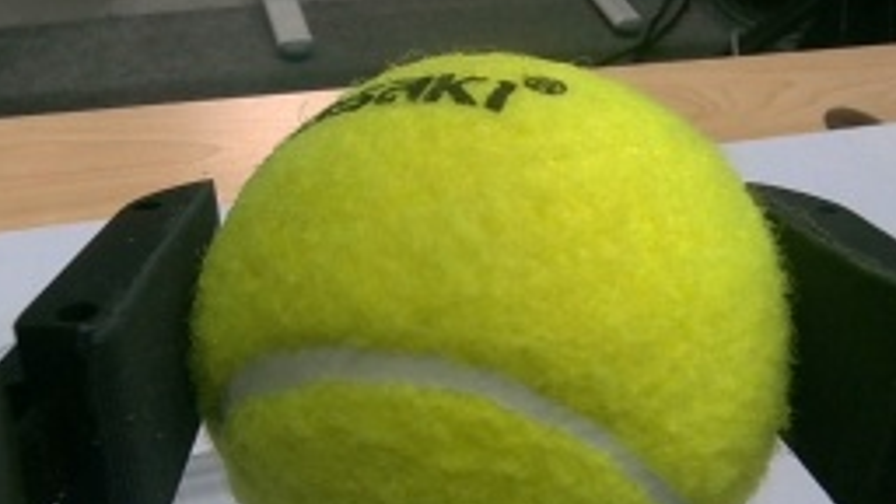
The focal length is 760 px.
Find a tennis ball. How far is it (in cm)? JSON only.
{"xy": [491, 302], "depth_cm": 7.0}
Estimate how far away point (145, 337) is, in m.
0.083
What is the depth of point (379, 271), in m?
0.073
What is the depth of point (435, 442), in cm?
7.2
